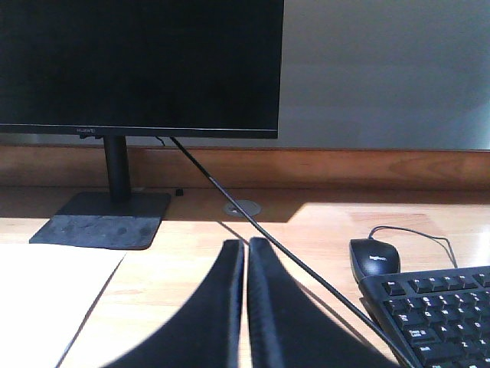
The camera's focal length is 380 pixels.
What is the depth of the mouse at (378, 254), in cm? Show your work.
Physical size ≈ 6.0 cm
Endpoints: (350, 262), (396, 250)
Size in the image = sqrt((396 - 350)^2 + (262 - 250)^2) = 48 px
Depth = focal length * physical size / size in the image = 380 * 6.0 / 48 = 47.5 cm
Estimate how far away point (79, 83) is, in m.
0.529
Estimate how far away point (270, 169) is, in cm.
75.4
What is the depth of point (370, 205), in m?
0.696
